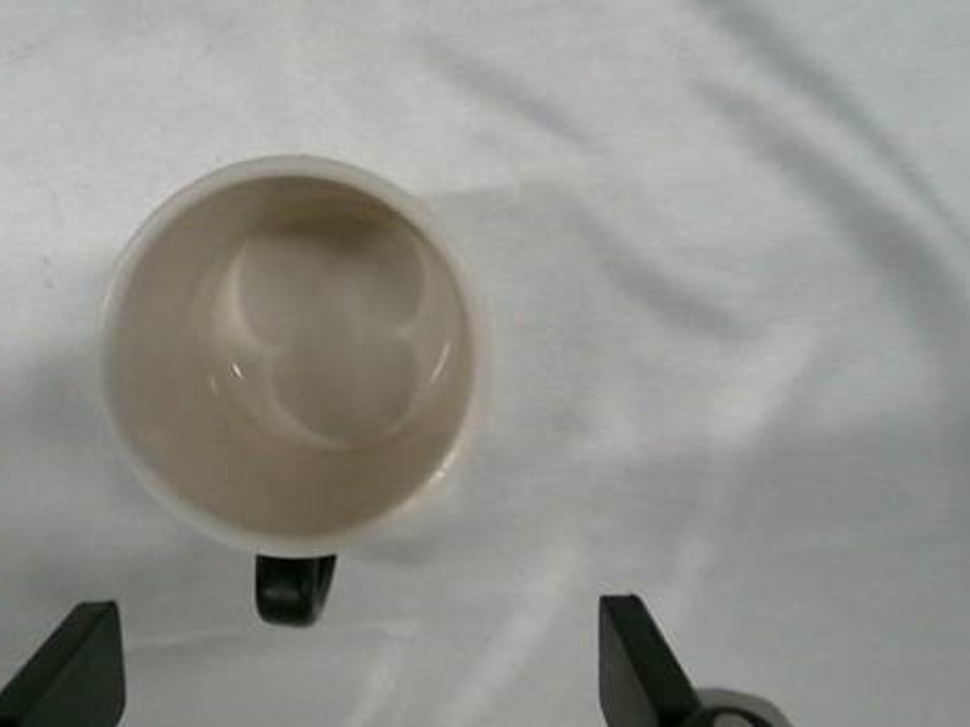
- If I want the fingers aimed exactly at the cloth located at 721,80, how do I shift them without going forward (centimeters)?
= right by 10.9, up by 12.3
- If I want the fingers aimed exactly at the cup located at 294,323, how do I shift them without going forward (centimeters)?
= left by 2.8, up by 4.5
- how far till the fingertips are even with the cup located at 294,323
[centimeters] Number only.
= 10.8
